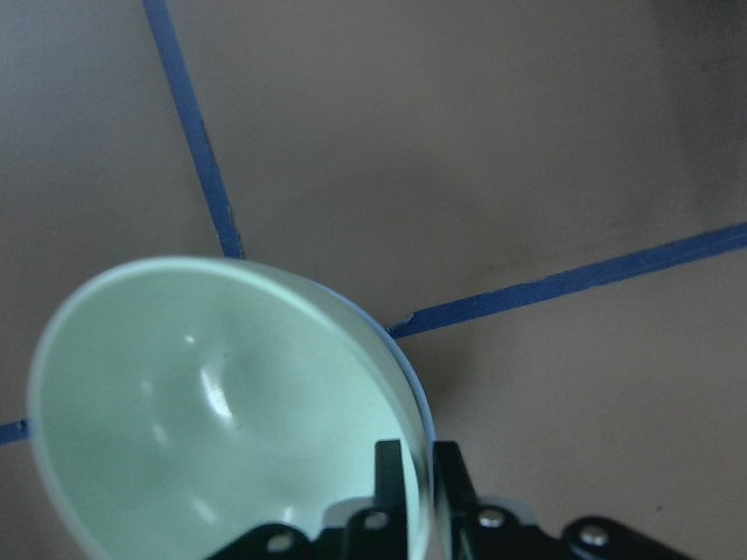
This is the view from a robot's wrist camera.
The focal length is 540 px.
the green bowl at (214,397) alignment move from the gripper's centerline (mm; count left and up as positive) = [+69, +13]
approach-axis distance from the gripper tips to the green bowl (mm) = 32
